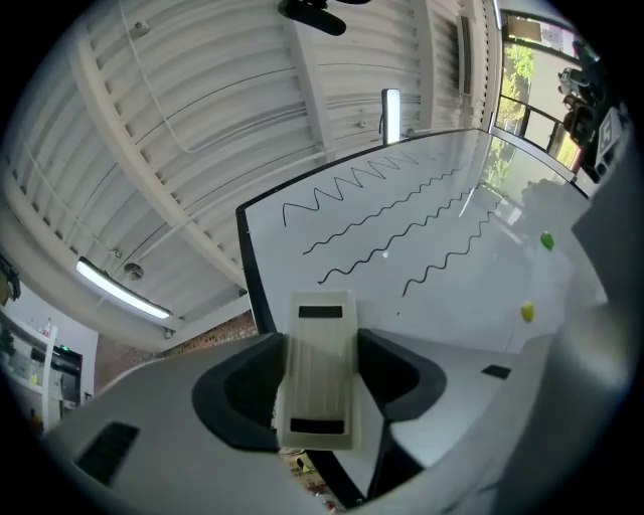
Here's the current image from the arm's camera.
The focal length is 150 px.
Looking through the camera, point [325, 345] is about 9.2 cm away.
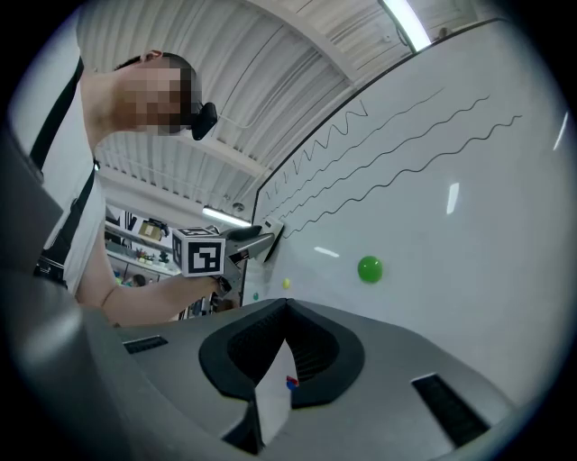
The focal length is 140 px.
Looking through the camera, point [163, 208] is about 214.8 cm away.
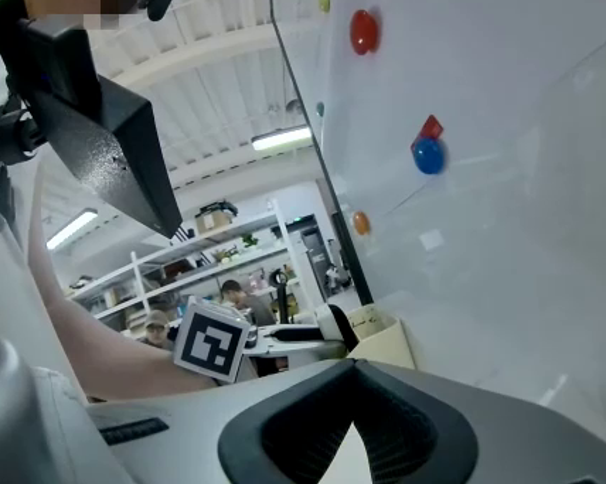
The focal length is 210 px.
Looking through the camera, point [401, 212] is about 16.4 cm away.
